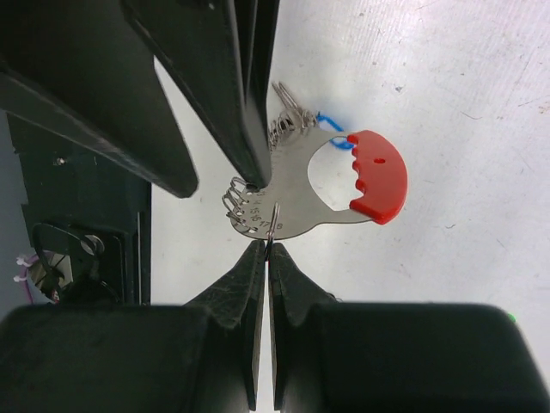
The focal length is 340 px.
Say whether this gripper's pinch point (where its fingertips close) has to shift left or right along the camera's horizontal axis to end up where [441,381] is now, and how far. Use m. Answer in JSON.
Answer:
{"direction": "right", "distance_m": 0.017}

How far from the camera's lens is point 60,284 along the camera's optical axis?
458 millimetres

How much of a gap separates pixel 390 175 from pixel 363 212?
0.032 meters

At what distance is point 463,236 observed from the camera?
1.160 feet

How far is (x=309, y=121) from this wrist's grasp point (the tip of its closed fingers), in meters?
0.194

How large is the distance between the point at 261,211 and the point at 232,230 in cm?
23.0

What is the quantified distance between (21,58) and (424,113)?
1.001 feet

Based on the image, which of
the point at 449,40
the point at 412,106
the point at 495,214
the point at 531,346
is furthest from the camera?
the point at 531,346

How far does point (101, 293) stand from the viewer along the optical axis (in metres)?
0.416

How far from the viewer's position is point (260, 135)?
0.363 feet

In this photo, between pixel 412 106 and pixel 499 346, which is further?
pixel 412 106

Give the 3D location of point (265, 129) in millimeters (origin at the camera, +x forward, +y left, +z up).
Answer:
(119, 3, 27)

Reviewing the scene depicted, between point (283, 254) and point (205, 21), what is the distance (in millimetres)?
82

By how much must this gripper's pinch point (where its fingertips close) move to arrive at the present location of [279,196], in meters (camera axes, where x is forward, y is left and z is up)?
(0.022, -0.006, 0.023)

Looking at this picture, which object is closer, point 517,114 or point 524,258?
point 517,114

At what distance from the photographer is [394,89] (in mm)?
296

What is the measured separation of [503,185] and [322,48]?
0.708 ft

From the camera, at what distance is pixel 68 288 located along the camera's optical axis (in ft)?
1.450

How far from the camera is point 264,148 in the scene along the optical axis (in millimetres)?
115

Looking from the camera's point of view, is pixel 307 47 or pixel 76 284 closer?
pixel 307 47

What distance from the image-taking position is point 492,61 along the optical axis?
0.907ft

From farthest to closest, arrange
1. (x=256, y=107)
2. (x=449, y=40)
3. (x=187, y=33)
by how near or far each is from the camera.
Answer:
(x=449, y=40), (x=256, y=107), (x=187, y=33)

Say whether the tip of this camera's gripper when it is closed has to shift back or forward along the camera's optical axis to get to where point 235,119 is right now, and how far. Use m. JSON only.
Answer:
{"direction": "back", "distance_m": 0.063}

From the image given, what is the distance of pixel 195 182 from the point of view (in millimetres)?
132

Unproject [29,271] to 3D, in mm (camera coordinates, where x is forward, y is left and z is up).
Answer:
(454, 331, -90)

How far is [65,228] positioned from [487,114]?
46.7 cm

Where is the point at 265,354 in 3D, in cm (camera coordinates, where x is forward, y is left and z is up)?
(47.5, 1.0, -20.9)
